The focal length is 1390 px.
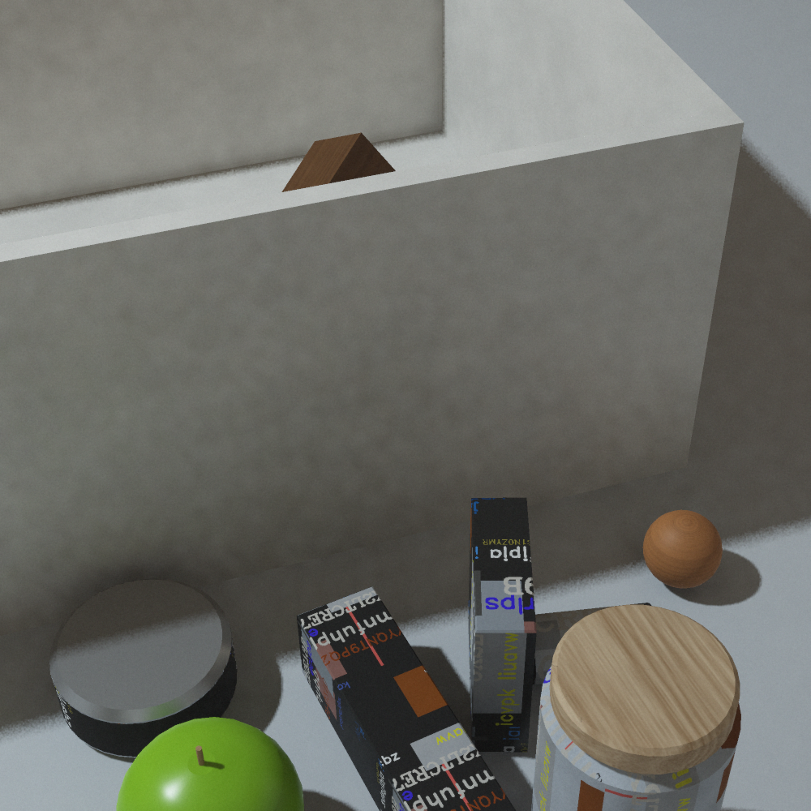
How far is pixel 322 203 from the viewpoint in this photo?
594mm

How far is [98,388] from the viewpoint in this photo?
620mm

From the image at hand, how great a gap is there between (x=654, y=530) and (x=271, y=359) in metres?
0.21

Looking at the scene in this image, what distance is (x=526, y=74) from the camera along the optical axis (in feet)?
2.81

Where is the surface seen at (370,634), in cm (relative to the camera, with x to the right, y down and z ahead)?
(-1.6, 10.6, 64.1)

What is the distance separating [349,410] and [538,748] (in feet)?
0.68

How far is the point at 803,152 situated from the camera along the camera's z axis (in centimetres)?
102.9

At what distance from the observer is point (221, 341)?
0.62m

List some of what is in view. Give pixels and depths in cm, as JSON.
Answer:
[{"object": "jar", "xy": [637, 715], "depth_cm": 49.3}, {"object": "can", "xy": [142, 663], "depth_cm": 64.2}]

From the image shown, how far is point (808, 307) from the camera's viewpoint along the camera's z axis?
2.922 ft

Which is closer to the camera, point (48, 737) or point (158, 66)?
point (48, 737)

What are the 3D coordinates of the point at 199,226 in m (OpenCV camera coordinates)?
(-0.086, -0.075, 0.582)

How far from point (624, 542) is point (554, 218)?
0.20m

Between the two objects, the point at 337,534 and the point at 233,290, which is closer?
the point at 233,290

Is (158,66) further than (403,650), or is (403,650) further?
(158,66)

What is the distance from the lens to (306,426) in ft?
2.21

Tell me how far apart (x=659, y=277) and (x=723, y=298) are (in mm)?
231

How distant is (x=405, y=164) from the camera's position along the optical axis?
3.346 feet
